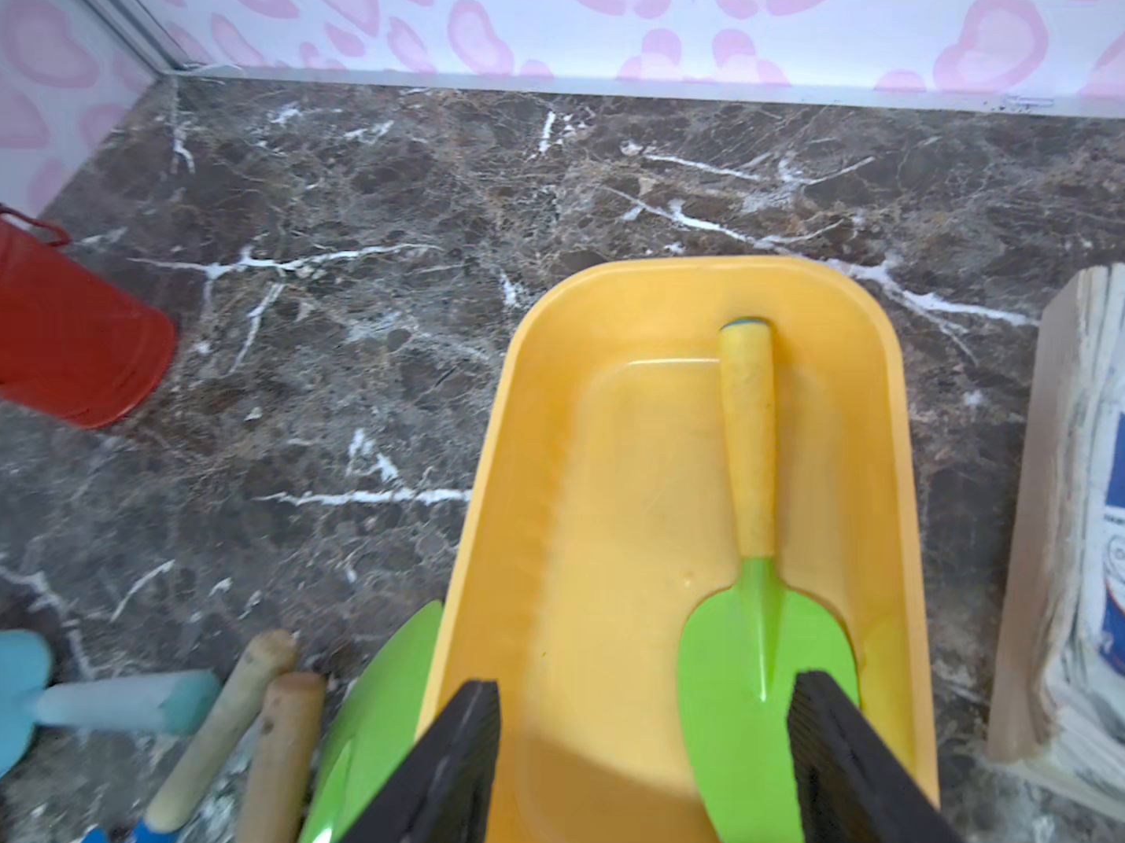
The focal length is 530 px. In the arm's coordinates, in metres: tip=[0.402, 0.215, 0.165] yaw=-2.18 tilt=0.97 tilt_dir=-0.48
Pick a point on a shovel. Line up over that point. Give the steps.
Shovel: at (749, 492)
Where the gripper would land: (702, 713)
Error right in the picture ~ 0.027 m
Error up in the picture ~ 0.081 m
Picture right, in the arm's axes = (cos(yaw), sin(yaw)) = (cos(-2.18), sin(-2.18)) = (-0.572, -0.820)
Picture up, in the arm's axes = (-sin(yaw), cos(yaw)) = (0.820, -0.572)
Move = error right * picture right + error up * picture up = 0.027 * (-0.572, -0.820) + 0.081 * (0.820, -0.572) = (0.051, -0.068) m
Target = tip + move = (0.402, 0.215) + (0.051, -0.068) = (0.453, 0.147) m
Length of the move = sqrt(0.051**2 + (-0.068)**2) = 0.085 m
Lined up already (within 0.02 m)? 0.085 >= 0.02, so no
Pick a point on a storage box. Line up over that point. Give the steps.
Storage box: at (538, 443)
Where the gripper would land: (702, 713)
Error right in the picture ~ -0.070 m
Error up in the picture ~ 0.106 m
Picture right, in the arm's axes = (cos(yaw), sin(yaw)) = (cos(-2.18), sin(-2.18)) = (-0.572, -0.820)
Picture up, in the arm's axes = (-sin(yaw), cos(yaw)) = (0.820, -0.572)
Move = error right * picture right + error up * picture up = -0.070 * (-0.572, -0.820) + 0.106 * (0.820, -0.572) = (0.127, -0.003) m
Target = tip + move = (0.402, 0.215) + (0.127, -0.003) = (0.529, 0.212) m
Length of the move = sqrt(0.127**2 + (-0.003)**2) = 0.127 m
Lined up already (within 0.02 m)? 0.127 >= 0.02, so no
